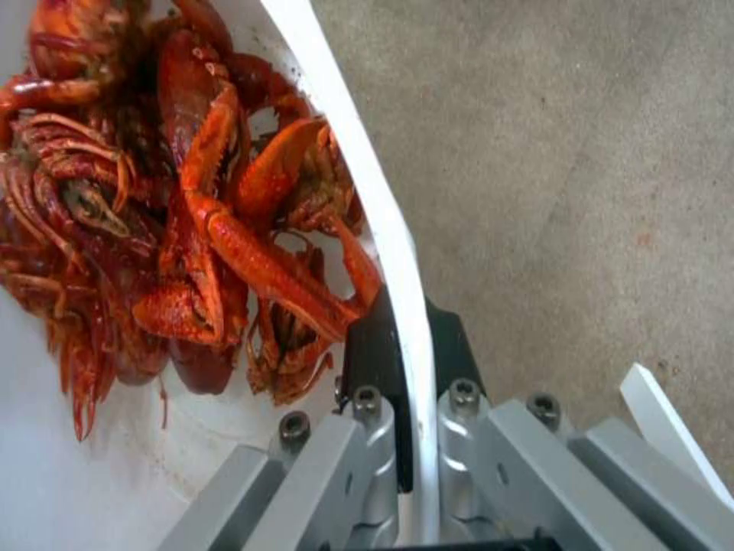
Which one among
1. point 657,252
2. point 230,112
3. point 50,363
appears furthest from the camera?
point 657,252

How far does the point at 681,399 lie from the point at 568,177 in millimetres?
348

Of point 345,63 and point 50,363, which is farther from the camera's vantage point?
point 345,63

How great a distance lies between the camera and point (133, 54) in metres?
0.154

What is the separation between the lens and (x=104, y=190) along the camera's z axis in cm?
15.6

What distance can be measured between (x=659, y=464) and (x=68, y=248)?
20.5 cm

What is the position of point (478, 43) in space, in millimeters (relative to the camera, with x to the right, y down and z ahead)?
(191, -299, 626)

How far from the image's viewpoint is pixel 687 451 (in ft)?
1.448

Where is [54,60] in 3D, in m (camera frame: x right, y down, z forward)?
(-0.125, -0.065, 0.147)

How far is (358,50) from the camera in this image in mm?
672

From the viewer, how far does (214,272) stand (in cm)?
14.6

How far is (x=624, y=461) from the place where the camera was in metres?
0.070

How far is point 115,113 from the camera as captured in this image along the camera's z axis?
15.6cm

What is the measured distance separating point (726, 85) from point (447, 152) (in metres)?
0.416

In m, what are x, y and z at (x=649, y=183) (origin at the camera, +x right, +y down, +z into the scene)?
(0.467, -0.117, 0.605)

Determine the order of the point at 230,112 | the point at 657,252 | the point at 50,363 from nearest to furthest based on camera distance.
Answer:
the point at 230,112 → the point at 50,363 → the point at 657,252

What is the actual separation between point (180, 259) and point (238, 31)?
0.255 ft

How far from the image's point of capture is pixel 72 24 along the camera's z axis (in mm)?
144

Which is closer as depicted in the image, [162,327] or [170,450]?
[162,327]

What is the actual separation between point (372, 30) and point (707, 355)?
70.5cm

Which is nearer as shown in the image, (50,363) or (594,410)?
(50,363)

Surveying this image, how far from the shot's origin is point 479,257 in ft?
2.243

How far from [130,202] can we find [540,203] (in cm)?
63.5
